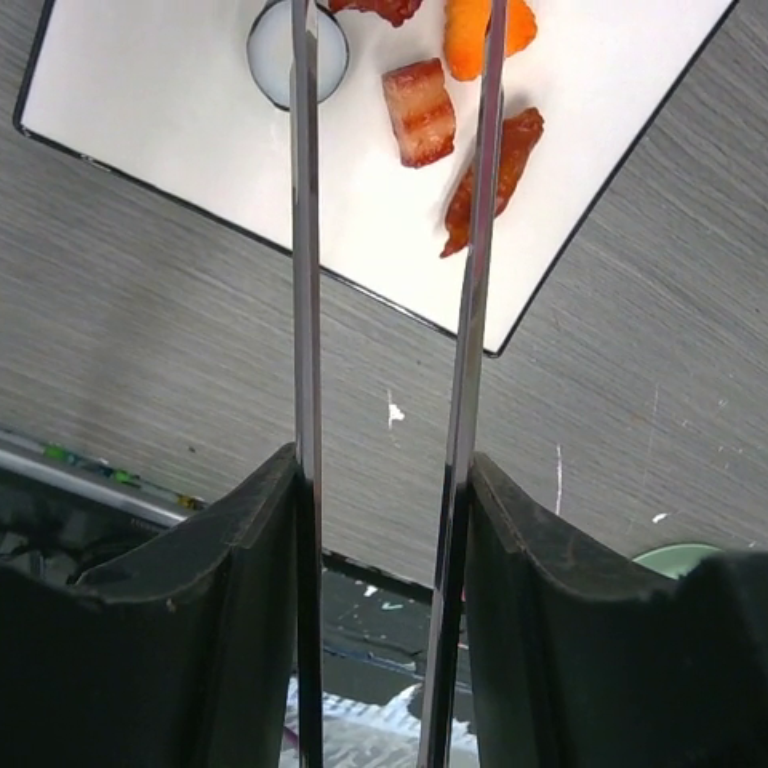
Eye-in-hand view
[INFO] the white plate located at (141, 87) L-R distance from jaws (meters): 0.09 left
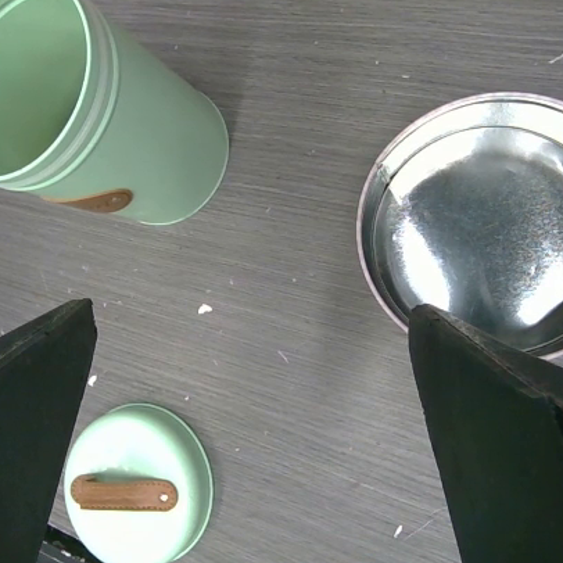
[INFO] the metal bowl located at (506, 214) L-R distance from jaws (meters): 0.15 right
